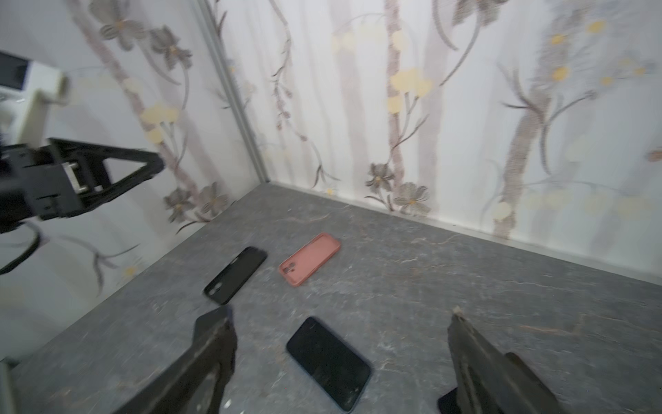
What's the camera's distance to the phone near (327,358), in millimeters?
390 millimeters
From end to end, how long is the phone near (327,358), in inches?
5.6 inches
